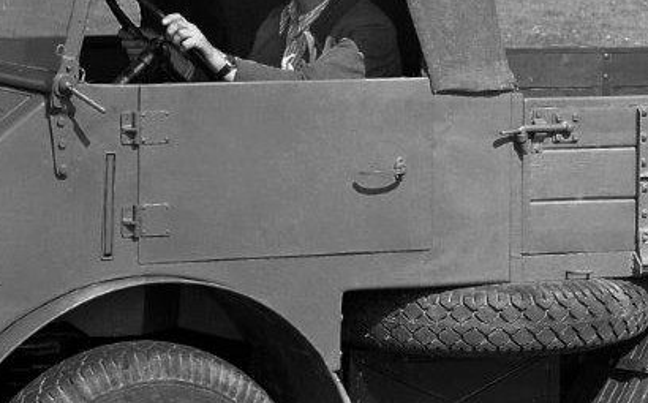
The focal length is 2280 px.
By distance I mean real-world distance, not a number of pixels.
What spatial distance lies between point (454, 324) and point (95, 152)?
117 cm

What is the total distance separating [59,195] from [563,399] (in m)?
1.94

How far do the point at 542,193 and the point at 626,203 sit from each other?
0.85 ft

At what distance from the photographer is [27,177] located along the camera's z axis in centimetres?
601

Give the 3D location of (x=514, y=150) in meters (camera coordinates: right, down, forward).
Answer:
(0.55, -0.15, 6.57)

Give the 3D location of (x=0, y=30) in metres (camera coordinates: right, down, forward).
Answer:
(-0.93, -0.49, 6.59)

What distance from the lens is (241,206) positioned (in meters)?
6.24

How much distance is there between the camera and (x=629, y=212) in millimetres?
6682

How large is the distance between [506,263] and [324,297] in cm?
57

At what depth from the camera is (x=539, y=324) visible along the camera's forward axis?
6568 millimetres

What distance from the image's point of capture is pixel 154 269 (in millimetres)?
6159

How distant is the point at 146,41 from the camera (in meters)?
6.75

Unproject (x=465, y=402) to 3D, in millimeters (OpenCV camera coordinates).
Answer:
(425, 603, 6860)

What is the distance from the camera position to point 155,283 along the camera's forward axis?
246 inches

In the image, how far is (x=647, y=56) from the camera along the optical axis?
355 inches

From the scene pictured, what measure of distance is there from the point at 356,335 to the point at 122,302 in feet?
2.25

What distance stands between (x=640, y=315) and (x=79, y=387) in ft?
5.68

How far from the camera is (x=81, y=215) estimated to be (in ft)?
19.9
